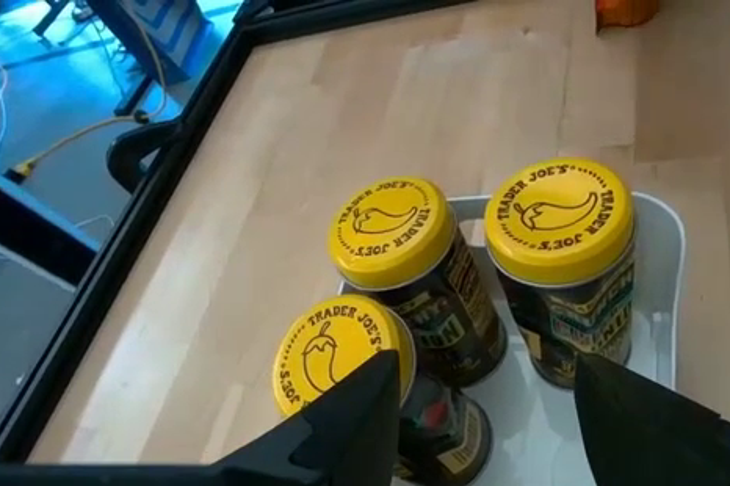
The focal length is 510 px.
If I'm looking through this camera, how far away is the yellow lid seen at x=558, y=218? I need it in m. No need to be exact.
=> 0.16 m
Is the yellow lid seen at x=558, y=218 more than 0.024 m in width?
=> yes
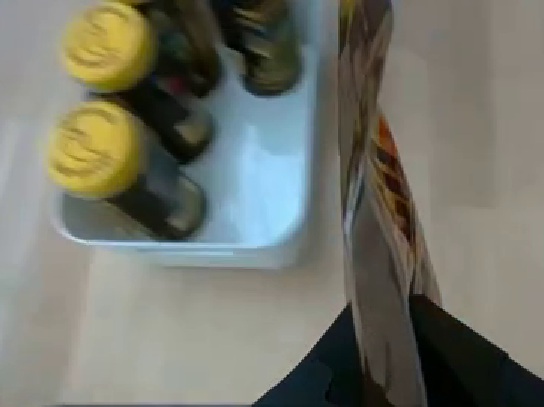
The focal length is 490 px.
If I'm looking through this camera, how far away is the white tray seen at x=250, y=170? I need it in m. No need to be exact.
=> 0.35 m
